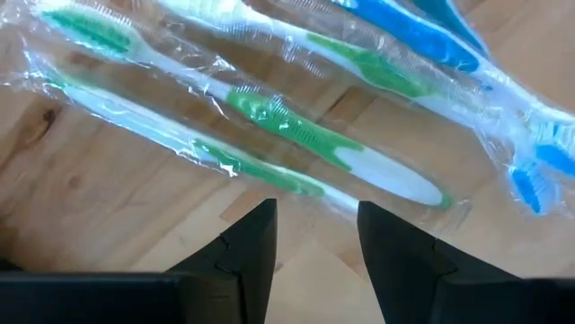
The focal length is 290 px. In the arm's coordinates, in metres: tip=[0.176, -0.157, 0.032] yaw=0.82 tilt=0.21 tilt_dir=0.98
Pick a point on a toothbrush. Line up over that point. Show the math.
Toothbrush: at (128, 115)
Going straight down, the gripper lands at: (297, 185)
Offset right in the picture ≈ -0.067 m
Offset up in the picture ≈ 0.036 m
Picture right, in the arm's axes = (cos(yaw), sin(yaw)) = (cos(0.82), sin(0.82)) = (0.682, 0.731)
Picture up, in the arm's axes = (-sin(yaw), cos(yaw)) = (-0.731, 0.682)
Move = offset right × picture right + offset up × picture up = -0.067 × (0.682, 0.731) + 0.036 × (-0.731, 0.682) = (-0.072, -0.024) m
Target = tip + move = (0.176, -0.157) + (-0.072, -0.024) = (0.104, -0.181) m
Length of the move = √((-0.072)² + (-0.024)²) = 0.076 m
Lined up before moving (within 0.02 m)? 0.076 ≥ 0.02, so no
